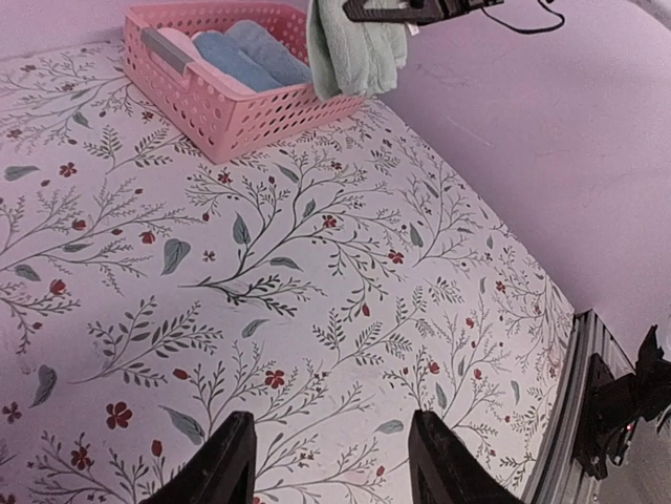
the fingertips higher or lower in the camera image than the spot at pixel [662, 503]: higher
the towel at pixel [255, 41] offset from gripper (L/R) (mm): left: 94
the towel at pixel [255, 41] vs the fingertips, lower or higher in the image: higher
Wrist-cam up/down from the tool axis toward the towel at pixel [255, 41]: up
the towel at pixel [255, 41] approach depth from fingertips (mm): 380
